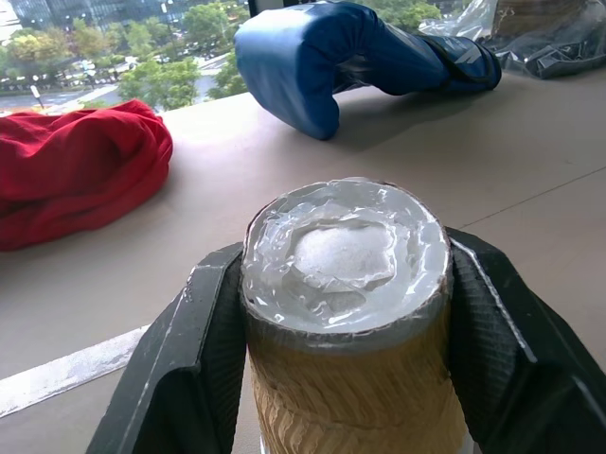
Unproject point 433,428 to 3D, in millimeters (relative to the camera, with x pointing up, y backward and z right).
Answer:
(-45, -82, 29)

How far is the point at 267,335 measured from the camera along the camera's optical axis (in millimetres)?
74

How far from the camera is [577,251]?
191mm

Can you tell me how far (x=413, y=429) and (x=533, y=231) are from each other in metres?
0.172

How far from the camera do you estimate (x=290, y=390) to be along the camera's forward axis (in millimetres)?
78

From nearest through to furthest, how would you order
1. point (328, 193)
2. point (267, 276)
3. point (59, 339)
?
point (267, 276) → point (328, 193) → point (59, 339)

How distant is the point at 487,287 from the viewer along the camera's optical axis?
0.218ft

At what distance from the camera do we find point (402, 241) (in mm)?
85

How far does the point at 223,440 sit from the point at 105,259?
0.214m

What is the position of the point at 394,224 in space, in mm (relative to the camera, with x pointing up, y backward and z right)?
(1, -91, 22)

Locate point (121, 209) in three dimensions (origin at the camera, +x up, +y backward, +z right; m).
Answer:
(0.015, -0.282, -0.138)

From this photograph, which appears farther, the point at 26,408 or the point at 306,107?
the point at 306,107

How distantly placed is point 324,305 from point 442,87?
0.372 metres

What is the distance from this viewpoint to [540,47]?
42.4 centimetres

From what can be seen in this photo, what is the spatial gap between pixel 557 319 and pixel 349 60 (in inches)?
11.15

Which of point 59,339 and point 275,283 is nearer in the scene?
point 275,283

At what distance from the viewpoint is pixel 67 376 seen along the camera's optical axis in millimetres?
167

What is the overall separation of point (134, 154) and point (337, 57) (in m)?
0.174

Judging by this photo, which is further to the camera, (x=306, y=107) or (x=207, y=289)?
(x=306, y=107)

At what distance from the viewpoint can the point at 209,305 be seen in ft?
0.232

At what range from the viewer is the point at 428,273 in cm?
7.5

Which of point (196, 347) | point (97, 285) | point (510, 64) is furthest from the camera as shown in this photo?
point (510, 64)

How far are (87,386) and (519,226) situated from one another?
9.26 inches
